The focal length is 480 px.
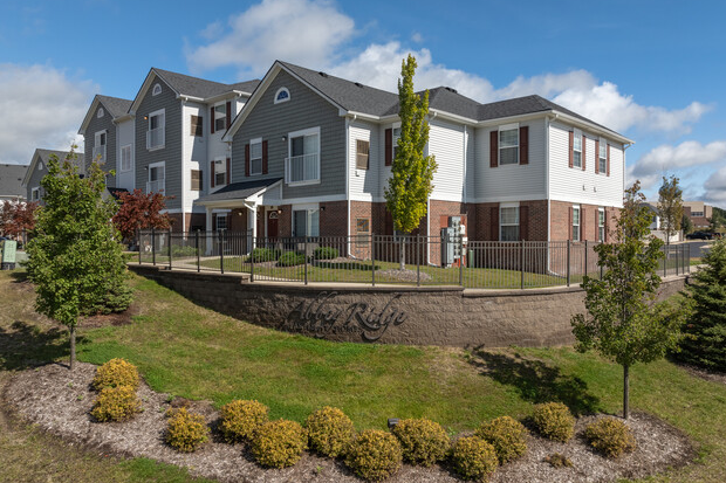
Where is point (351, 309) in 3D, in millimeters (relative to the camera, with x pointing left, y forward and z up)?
(291, 12400, -1771)

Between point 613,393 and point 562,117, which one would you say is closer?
point 613,393

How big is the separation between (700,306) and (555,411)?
28.8 feet

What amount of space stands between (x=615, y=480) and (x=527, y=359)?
4.26 metres

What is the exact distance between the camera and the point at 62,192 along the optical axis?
414 inches

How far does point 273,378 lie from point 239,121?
1855 cm

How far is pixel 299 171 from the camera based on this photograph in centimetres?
2274

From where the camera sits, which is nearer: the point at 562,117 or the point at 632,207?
the point at 632,207

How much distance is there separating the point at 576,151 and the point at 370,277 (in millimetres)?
13298

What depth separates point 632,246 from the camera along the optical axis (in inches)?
396

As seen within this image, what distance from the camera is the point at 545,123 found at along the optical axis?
789 inches

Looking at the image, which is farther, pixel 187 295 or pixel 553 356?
pixel 187 295

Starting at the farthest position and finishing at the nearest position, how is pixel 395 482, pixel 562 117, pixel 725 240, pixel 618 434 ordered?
pixel 562 117, pixel 725 240, pixel 618 434, pixel 395 482

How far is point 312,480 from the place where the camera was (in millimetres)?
7243

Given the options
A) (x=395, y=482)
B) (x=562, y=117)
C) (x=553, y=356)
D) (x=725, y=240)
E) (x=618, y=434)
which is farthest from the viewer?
(x=562, y=117)

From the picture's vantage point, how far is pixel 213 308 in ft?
48.8

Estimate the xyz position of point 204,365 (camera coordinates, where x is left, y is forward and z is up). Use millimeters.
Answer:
(3691, 11031, -2886)

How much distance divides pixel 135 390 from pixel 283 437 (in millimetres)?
3784

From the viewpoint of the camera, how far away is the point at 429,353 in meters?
11.7

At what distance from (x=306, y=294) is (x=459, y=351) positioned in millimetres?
4302

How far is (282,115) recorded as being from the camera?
23.6 metres

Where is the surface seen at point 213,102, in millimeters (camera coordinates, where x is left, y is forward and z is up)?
(9378, 29909, 8750)

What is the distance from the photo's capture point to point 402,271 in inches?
595
